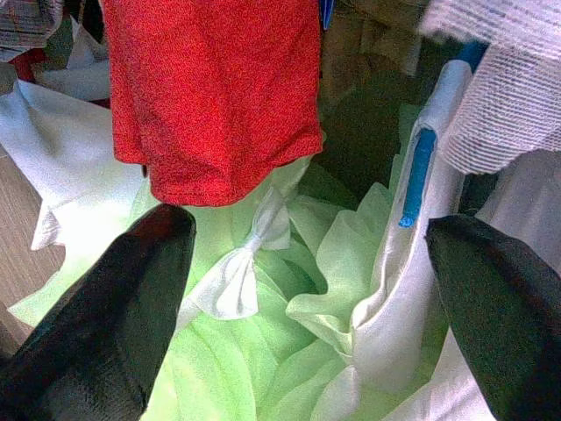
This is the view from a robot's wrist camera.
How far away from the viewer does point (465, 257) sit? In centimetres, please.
Depth: 8.2 cm.
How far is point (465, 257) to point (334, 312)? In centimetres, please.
15.9 cm or so.
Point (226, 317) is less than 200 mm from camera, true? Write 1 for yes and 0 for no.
0
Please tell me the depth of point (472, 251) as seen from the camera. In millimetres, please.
79 mm from the camera.
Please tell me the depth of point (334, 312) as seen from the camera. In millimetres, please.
231 mm from the camera.
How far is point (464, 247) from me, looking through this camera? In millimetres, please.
Somewhere near 83 mm.
